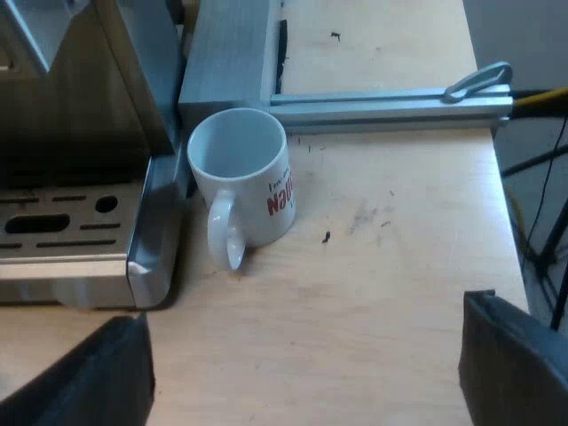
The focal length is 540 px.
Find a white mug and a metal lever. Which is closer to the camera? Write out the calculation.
White mug: at (243, 182), depth ≈ 42.1 cm
Metal lever: at (479, 79), depth ≈ 53.7 cm
Compare the depths: 42.1 < 53.7
Closer to the camera: white mug
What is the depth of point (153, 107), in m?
0.46
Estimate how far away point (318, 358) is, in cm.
42.6
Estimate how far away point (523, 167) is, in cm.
132.0
